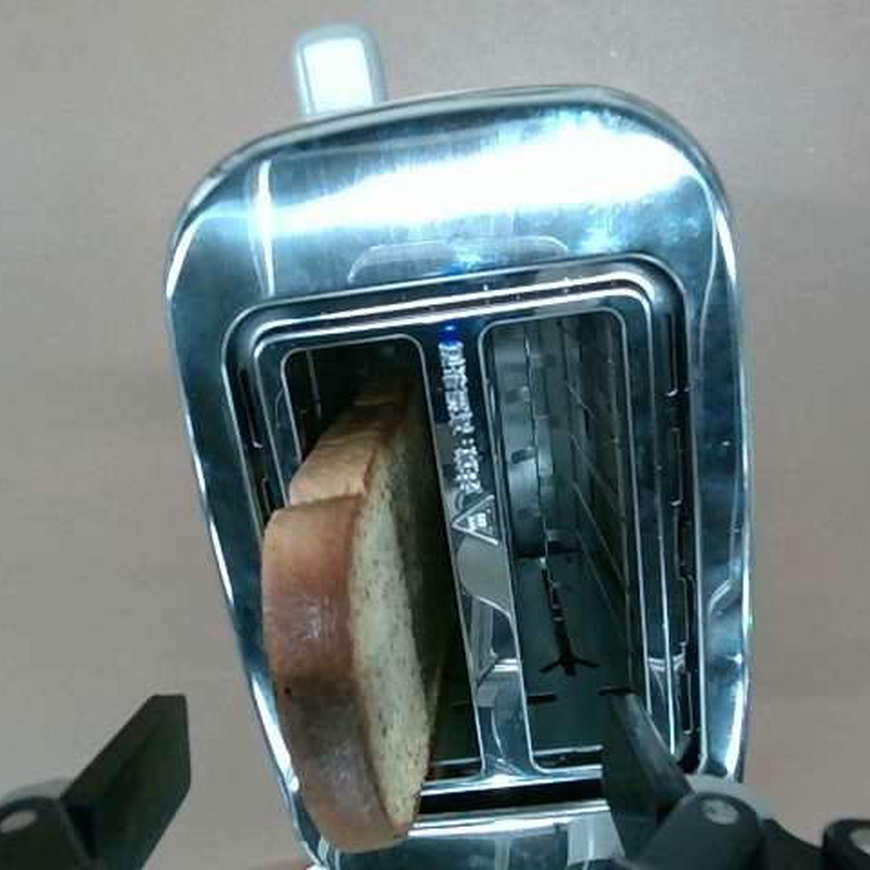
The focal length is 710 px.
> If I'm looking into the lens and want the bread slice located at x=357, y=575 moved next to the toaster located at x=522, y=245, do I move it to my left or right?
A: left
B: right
A
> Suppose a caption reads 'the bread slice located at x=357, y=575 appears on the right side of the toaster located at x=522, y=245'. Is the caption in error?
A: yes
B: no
A
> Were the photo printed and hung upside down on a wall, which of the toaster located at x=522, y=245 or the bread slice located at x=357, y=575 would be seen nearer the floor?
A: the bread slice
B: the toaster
B
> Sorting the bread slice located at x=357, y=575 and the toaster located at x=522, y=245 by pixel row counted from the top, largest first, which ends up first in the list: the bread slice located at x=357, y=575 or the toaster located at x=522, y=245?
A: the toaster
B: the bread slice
B
